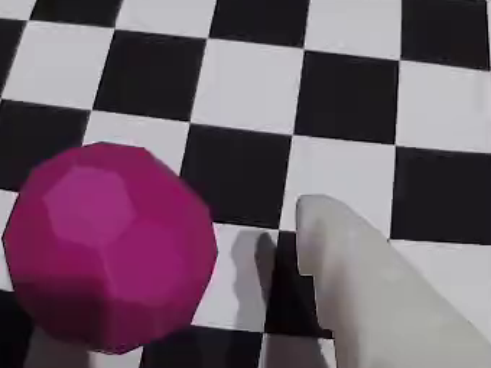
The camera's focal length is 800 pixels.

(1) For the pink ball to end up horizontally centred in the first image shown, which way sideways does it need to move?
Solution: right
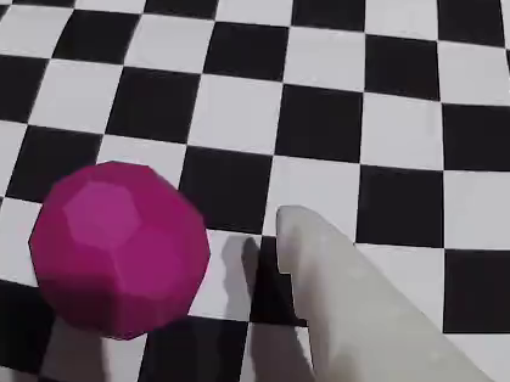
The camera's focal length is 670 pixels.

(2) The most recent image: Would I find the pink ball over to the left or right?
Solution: left
